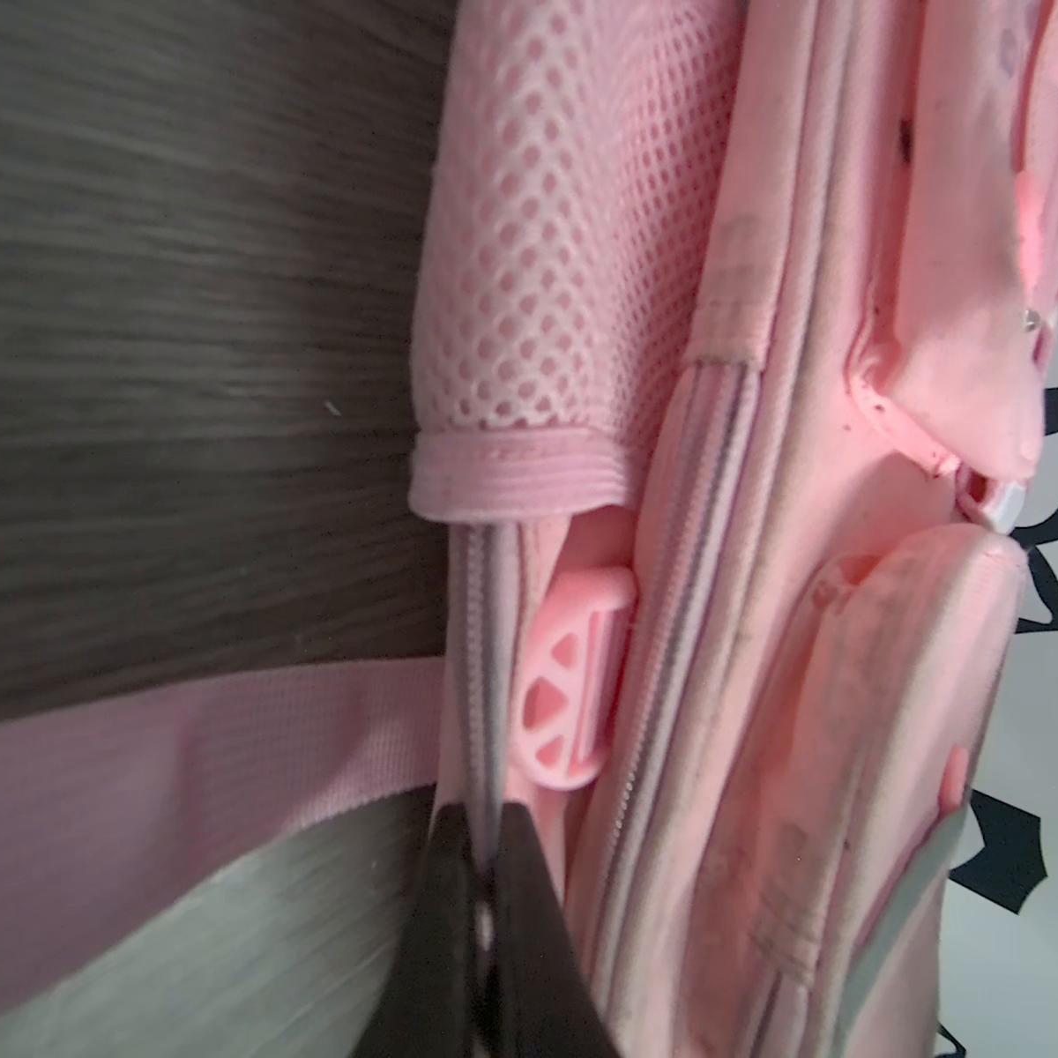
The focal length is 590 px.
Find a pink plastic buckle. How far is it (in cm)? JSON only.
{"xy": [576, 641], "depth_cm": 9.8}
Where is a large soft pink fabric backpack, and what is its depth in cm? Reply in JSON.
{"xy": [758, 214], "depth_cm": 8.9}
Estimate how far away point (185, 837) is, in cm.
8.8
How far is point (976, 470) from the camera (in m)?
0.150
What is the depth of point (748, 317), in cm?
9.1
